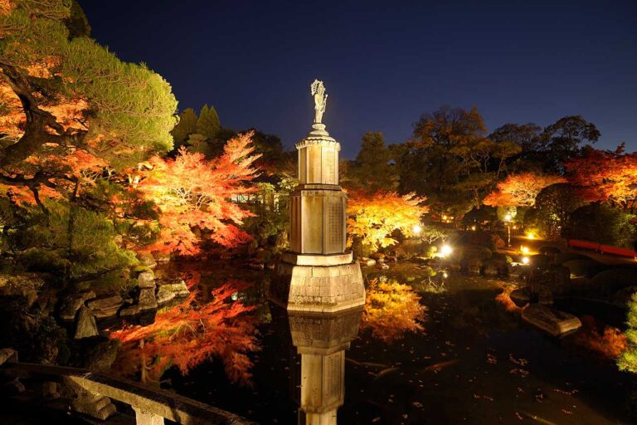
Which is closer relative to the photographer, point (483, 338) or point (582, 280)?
point (483, 338)

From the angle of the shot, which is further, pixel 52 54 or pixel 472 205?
pixel 472 205

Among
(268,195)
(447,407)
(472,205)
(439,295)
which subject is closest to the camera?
(447,407)

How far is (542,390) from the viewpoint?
6660 mm

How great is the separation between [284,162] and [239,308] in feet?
56.2

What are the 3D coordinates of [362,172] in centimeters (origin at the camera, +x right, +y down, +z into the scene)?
(334, -309, 2431)

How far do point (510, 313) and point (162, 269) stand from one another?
1638cm

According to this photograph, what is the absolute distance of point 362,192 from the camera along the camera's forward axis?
66.2 ft

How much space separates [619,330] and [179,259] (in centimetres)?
2044

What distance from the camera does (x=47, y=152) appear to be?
8.99m

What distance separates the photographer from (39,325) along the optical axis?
7254mm

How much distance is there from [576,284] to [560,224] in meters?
8.58

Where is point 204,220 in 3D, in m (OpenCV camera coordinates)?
(-5.53, 0.38, 15.37)

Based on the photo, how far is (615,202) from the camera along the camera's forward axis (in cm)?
1823

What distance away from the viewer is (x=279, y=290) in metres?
12.5

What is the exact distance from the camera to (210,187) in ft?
50.0

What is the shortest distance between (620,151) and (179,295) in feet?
77.6

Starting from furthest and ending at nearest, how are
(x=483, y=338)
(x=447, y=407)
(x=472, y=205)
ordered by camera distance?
(x=472, y=205), (x=483, y=338), (x=447, y=407)

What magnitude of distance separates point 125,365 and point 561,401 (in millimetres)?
9280

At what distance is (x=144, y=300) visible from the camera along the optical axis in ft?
36.2

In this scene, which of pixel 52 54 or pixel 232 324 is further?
pixel 232 324

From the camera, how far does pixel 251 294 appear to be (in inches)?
527

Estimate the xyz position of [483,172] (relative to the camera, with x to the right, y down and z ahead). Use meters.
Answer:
(14.68, -3.59, 28.25)
